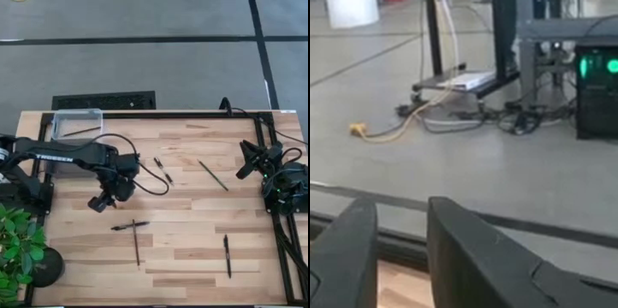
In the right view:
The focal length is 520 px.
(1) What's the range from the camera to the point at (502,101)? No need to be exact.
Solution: 3.3 meters.
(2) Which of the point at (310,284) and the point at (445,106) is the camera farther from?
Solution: The point at (445,106).
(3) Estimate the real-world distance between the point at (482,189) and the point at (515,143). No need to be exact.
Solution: 0.5 meters.
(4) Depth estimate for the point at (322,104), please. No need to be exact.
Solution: 3.5 meters.
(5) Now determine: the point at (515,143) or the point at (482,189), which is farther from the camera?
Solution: The point at (515,143).
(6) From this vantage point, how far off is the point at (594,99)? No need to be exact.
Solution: 2.8 meters.
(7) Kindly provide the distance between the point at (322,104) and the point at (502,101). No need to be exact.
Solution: 1.2 meters.
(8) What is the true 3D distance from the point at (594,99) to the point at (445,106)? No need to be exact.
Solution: 0.9 meters.
